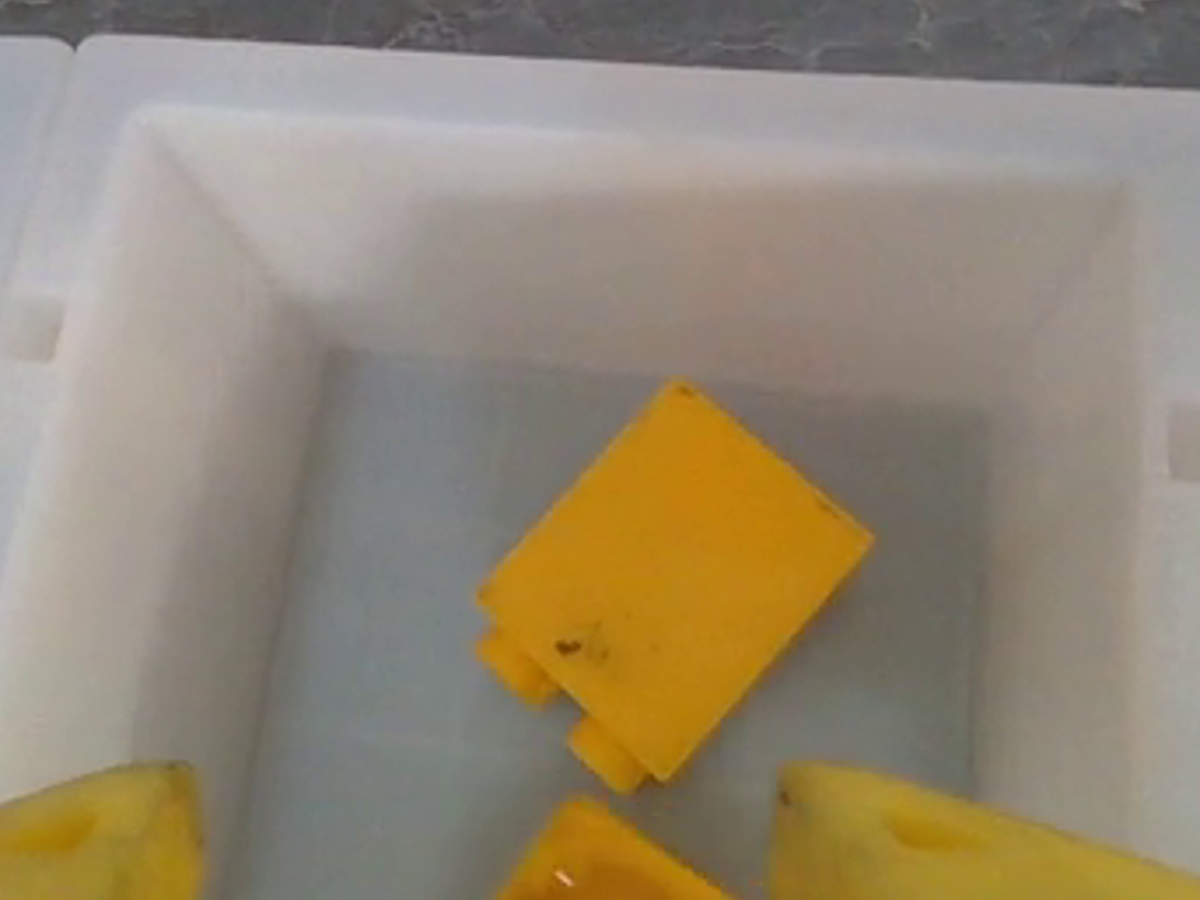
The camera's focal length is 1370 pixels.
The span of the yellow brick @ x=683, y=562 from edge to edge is 3.8 cm.
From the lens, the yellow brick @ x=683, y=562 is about 16.5 cm away.
